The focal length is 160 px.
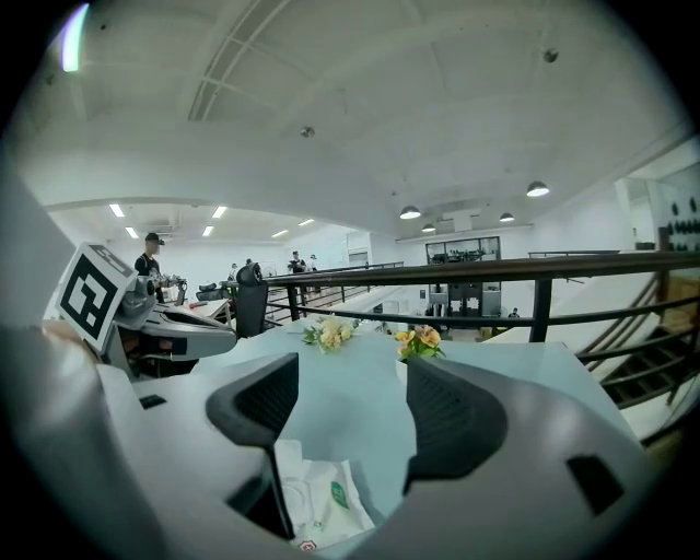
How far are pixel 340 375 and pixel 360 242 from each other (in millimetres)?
5306

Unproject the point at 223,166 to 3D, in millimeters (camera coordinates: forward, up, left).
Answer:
(1821, 1645, 1906)

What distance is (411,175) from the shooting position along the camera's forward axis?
362.2 centimetres

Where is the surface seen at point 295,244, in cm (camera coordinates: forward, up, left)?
(539.5, 110.4, 188.8)

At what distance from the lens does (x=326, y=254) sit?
5.453 metres

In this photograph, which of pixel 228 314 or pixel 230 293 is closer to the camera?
pixel 228 314

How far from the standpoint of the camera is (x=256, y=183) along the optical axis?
7.504 feet

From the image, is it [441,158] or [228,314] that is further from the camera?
[441,158]

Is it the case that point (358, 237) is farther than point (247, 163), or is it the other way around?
point (358, 237)

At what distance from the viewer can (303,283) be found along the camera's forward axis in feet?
3.478

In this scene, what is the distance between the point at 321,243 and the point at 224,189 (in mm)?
3651

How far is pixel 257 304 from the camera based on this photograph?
3.611 ft

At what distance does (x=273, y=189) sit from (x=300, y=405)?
3.143m

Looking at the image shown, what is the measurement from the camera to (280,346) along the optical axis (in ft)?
1.961

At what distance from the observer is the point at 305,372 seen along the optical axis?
0.422 metres

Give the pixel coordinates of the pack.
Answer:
(312, 498)

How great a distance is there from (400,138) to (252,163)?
2.686m

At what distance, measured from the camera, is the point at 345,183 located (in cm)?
366.4
